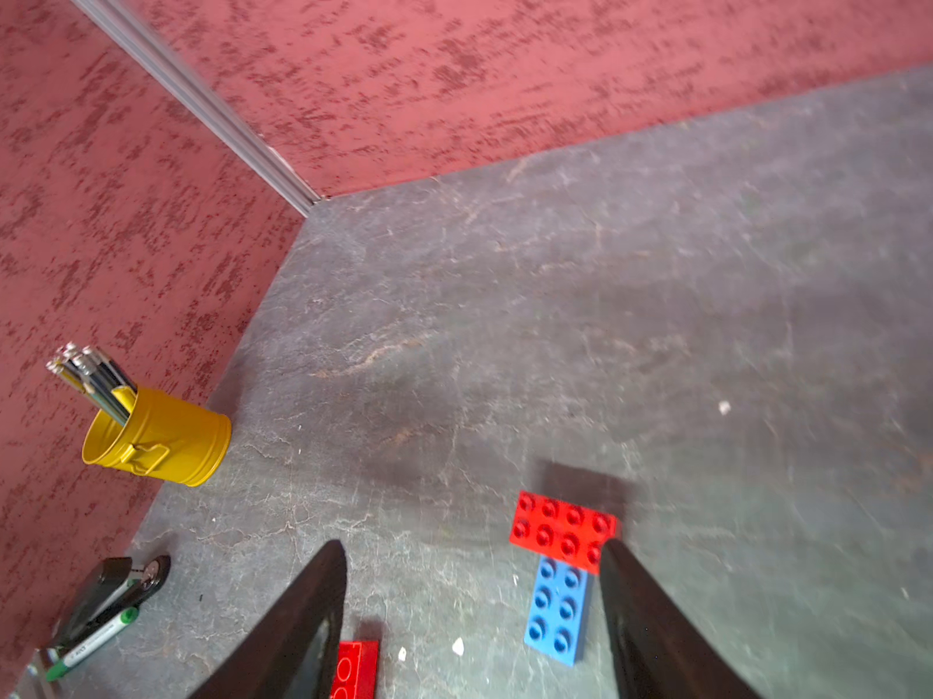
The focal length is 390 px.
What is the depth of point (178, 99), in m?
0.590
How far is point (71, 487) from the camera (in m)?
0.527
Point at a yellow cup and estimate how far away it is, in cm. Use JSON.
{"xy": [171, 442], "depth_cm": 45.7}
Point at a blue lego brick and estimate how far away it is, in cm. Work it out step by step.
Pixel: (559, 598)
Edge pixels: (530, 606), (584, 616)
Size in the image = √((584 − 530)² + (616 − 606)²) = 55 px
True size ≈ 3.2 cm
Distance from the camera = focal length × true size ÷ size in the image = 390 × 3.2 ÷ 55 = 22.7 cm
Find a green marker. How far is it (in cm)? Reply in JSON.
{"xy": [127, 615], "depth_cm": 44.5}
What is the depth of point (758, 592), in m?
0.217
